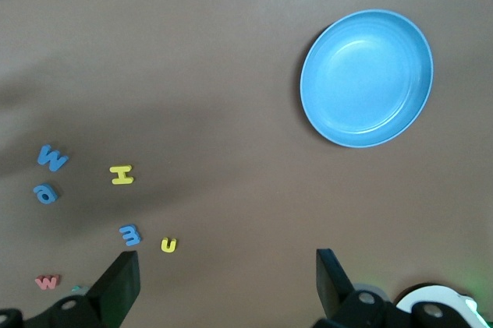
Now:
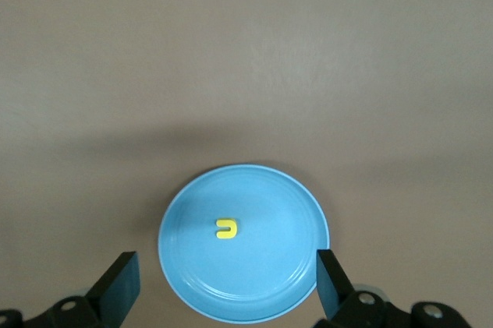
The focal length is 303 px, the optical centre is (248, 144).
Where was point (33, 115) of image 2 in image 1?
[178, 8]
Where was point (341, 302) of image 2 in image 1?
on the gripper
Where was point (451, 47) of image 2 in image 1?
out of view
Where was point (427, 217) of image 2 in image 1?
out of view
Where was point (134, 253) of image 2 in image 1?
on the gripper
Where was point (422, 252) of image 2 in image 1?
out of view
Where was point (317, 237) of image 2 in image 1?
[421, 65]
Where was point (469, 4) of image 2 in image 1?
out of view
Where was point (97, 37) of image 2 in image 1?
out of view
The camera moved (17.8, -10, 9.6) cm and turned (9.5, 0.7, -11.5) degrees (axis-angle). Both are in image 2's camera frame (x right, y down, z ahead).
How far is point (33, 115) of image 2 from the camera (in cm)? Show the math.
In image 1: (178, 8)
Lens distortion: small
Corrected for the turn = (178, 8) rotated by (-9.5, -0.7, 11.5) degrees = (201, 53)
Disparity in x = 201 - 33 = 168 px
Pixels from centre = 201 - 248 = -47 px
Depth = (focal length * move right - pixels from centre * move ahead) / disparity = (303 * 17.8 - (-47) * 9.6) / 168 = (5393.4 - (-451.2)) / 168 = 5844.6 / 168 = 34.8 cm
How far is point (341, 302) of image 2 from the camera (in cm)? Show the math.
In image 1: it moves with the camera, so can't triangulate
Depth by eye ≈ 11.1 cm
